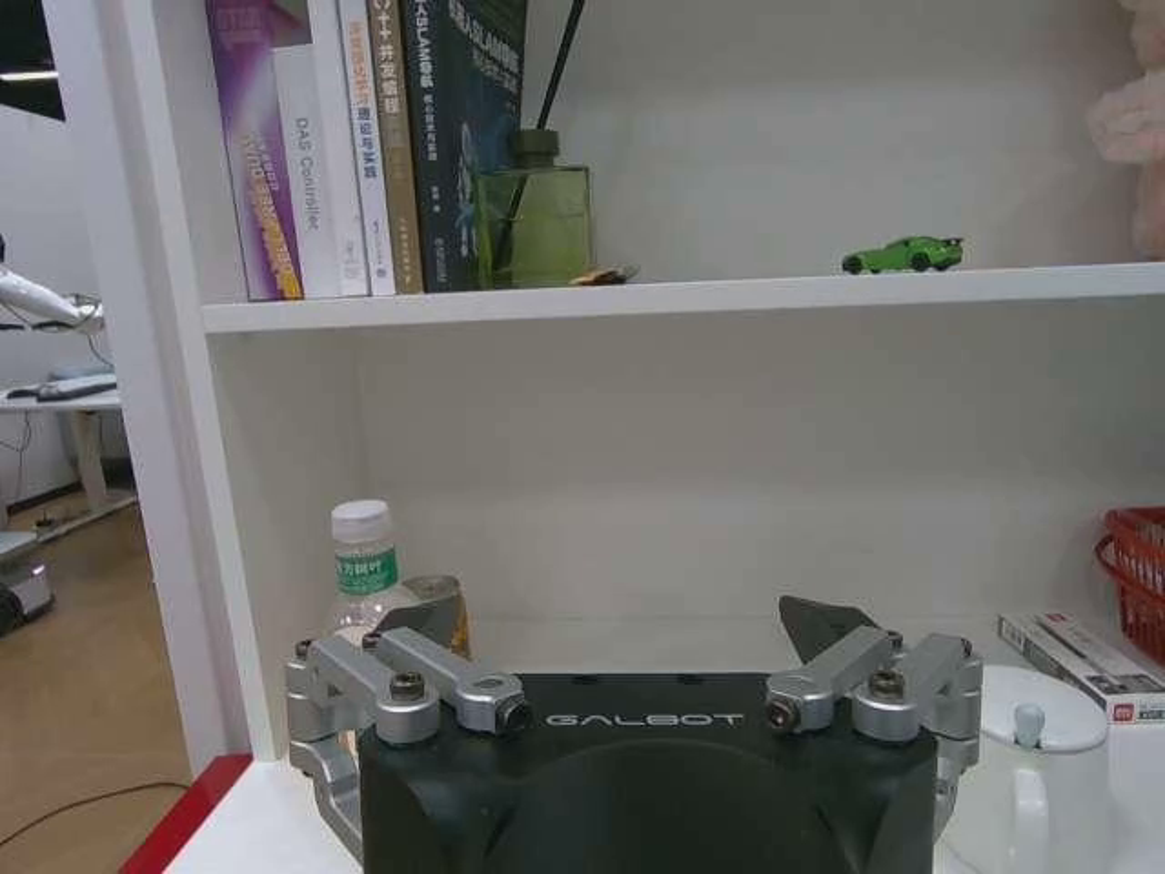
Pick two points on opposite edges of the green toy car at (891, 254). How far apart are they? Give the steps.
Physical size ≈ 8.1 cm
Edge pixels: (843, 257), (962, 251)
Size in pixels = √((962 - 843)² + (257 - 251)²) = 119 px
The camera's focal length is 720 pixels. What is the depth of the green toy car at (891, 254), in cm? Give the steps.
Depth = focal length × physical size / size in pixels = 720 × 8.1 / 119 = 49.0 cm
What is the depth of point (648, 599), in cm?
75.2
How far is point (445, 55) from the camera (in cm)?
48.0
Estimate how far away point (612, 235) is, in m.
0.672
